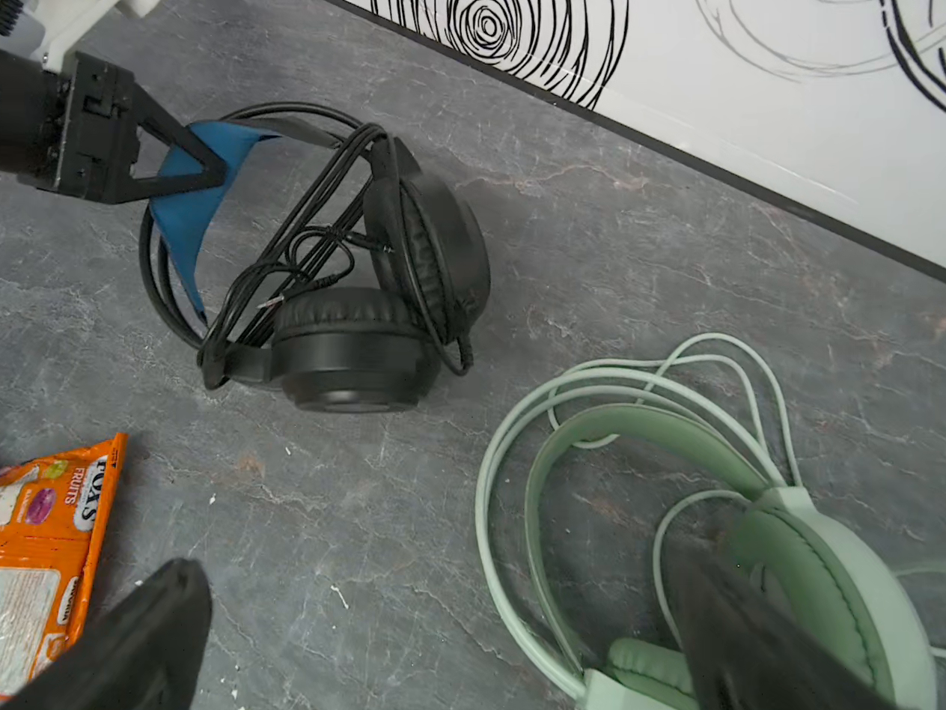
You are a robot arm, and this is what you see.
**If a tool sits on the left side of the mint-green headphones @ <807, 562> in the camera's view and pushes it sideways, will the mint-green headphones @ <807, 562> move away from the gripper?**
yes

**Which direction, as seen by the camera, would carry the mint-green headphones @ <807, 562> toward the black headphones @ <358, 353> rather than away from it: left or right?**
left

